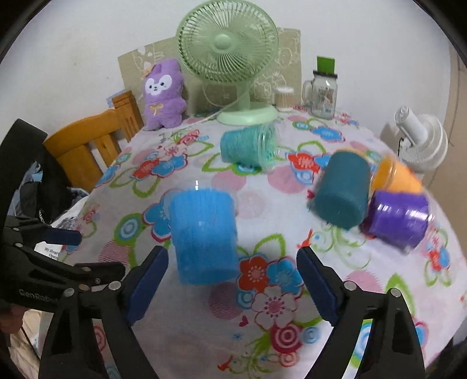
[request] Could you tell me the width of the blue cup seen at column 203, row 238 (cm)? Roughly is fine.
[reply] 6
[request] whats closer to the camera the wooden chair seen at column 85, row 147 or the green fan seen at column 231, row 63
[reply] green fan
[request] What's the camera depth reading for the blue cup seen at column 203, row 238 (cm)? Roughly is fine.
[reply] 13
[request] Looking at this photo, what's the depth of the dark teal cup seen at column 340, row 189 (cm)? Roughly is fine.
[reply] 16
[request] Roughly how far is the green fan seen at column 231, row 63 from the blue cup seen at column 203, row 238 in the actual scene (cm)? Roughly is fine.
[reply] 34
